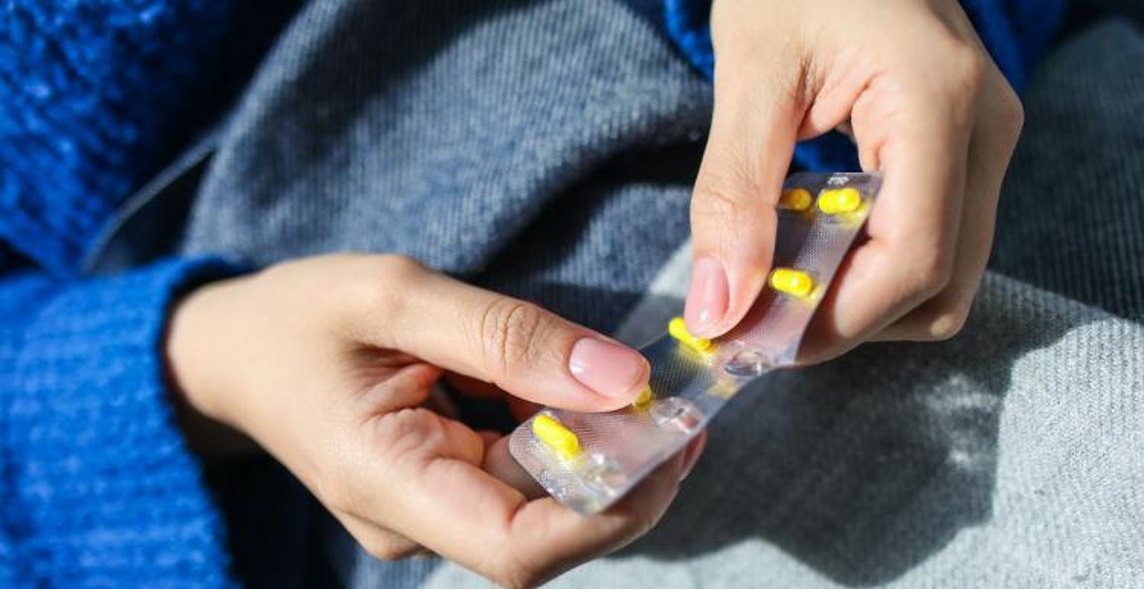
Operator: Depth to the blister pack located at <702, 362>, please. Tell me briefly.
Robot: The blister pack located at <702, 362> sits about 27.1 cm away.
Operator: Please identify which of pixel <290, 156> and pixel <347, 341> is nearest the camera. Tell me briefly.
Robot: Pixel <347, 341> is in front.
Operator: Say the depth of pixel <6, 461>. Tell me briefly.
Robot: 35.2 cm.
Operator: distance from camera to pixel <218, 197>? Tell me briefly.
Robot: Maybe 36.5 cm.
